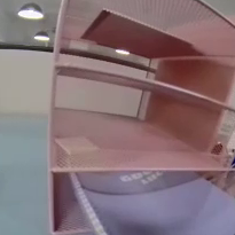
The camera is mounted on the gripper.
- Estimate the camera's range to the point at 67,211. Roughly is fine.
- Looks like 18 cm.
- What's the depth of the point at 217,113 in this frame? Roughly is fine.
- Estimated at 27 cm.
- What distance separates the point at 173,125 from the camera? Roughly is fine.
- The point at 173,125 sits about 37 cm away.
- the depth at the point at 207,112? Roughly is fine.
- Roughly 29 cm from the viewpoint.
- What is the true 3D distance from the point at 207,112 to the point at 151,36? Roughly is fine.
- Roughly 16 cm.
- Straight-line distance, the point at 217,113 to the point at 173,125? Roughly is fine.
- roughly 11 cm
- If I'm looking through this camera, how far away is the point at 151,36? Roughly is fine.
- Roughly 27 cm.
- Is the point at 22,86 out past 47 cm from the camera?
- yes
